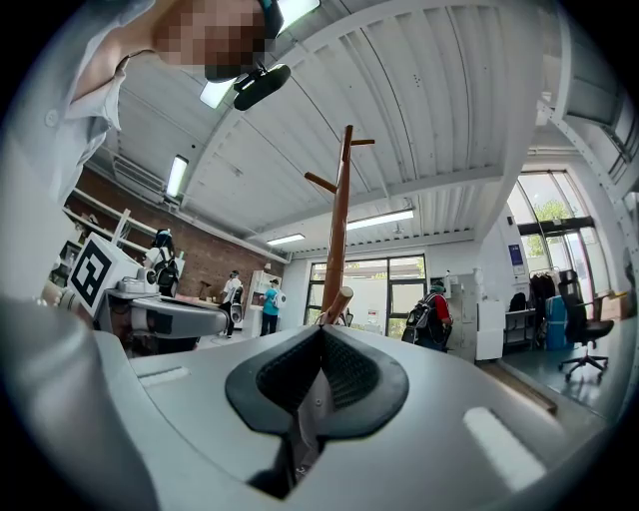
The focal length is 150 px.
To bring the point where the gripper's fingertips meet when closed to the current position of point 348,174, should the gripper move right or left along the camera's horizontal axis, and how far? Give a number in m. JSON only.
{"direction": "right", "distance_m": 0.079}

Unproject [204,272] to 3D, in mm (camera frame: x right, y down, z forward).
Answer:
(-3033, 521, 3365)

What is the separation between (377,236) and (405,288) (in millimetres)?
1500

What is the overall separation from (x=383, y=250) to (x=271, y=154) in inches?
133.36

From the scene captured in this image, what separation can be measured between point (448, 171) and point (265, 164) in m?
2.60

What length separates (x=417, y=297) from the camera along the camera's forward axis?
125.55 inches

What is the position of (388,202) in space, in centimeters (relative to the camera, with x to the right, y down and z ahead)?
(102.1, -76.0, 207.3)

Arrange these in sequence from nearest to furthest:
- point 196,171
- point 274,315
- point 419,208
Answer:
point 196,171 → point 419,208 → point 274,315

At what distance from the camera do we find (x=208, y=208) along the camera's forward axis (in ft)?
10.07

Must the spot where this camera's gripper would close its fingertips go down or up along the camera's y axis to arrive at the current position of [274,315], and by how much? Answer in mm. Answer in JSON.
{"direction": "down", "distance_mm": 1731}

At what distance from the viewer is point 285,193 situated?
8.236 ft

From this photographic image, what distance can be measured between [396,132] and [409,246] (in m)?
2.71

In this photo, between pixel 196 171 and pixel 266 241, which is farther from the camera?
pixel 266 241

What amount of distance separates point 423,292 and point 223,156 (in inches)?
188.05

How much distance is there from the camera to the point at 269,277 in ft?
15.84

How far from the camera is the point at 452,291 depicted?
2.21m

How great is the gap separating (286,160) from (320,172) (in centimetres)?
52.0

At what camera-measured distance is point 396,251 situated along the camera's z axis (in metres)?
3.70

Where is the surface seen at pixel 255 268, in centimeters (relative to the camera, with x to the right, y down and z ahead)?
(-209.5, 51.3, 461.6)

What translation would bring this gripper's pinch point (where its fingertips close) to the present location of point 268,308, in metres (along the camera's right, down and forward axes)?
(-1.469, 1.530, 3.896)

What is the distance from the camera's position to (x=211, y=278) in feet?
11.44

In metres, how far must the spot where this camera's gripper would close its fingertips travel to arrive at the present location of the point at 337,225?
0.22

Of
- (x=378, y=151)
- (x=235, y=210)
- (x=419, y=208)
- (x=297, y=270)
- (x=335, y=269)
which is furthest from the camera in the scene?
(x=297, y=270)

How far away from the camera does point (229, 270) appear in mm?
3929

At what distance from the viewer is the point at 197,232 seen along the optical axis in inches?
132.64

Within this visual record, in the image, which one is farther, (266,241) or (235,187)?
(266,241)

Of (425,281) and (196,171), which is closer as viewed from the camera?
(196,171)
